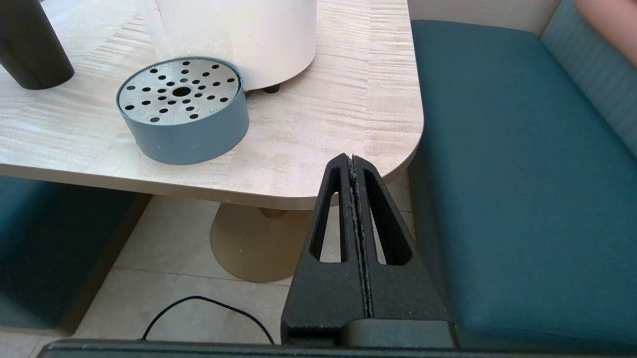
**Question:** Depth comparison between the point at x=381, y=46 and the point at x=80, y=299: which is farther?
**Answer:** the point at x=80, y=299

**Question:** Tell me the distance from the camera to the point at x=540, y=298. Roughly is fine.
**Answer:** 0.55 meters

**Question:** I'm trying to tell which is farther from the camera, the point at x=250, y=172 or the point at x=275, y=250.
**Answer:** the point at x=275, y=250

